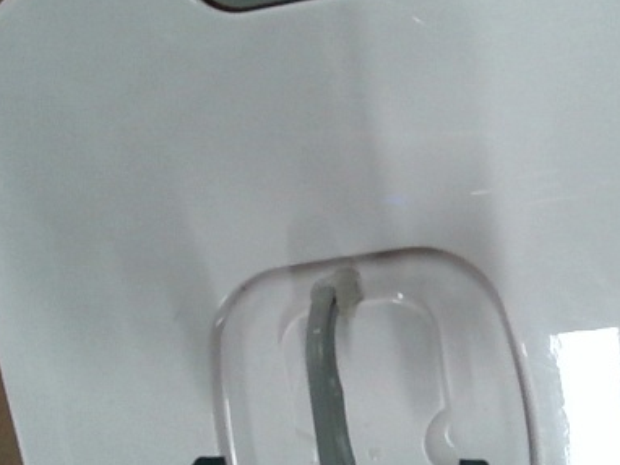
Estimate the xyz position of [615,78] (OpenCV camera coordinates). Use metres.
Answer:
(0.084, -0.043, 0.168)

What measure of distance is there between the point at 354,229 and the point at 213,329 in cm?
5.3

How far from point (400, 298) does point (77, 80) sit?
11.3 centimetres

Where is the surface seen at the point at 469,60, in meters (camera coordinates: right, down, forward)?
(0.045, -0.048, 0.174)

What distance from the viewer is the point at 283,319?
0.625ft

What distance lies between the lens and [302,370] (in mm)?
191

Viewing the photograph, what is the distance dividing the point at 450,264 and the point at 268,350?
0.061 metres

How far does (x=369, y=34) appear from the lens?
17.7 centimetres

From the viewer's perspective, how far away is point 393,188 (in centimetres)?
18.1

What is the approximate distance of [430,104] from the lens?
17.7 centimetres

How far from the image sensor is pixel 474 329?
18.1 centimetres

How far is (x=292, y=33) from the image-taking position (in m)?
0.181

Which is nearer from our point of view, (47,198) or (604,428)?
(604,428)

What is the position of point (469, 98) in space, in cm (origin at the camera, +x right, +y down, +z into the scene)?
(4.5, -3.8, 17.5)

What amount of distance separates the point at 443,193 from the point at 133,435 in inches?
4.82

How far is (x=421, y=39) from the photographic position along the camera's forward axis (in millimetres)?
175

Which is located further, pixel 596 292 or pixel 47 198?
pixel 47 198

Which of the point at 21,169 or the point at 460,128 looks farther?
the point at 21,169

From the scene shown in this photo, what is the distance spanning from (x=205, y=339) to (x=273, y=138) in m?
0.064

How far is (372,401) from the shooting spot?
0.189 metres

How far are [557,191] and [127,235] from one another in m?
0.127
